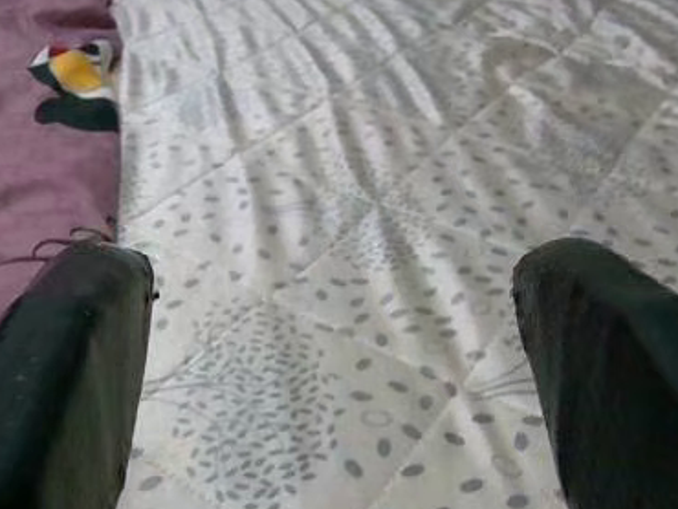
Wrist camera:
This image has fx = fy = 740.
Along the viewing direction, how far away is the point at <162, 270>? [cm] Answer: 36.2 centimeters
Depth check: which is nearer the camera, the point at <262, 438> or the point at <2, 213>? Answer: the point at <262, 438>
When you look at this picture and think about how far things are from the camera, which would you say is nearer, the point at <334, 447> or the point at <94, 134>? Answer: the point at <334, 447>
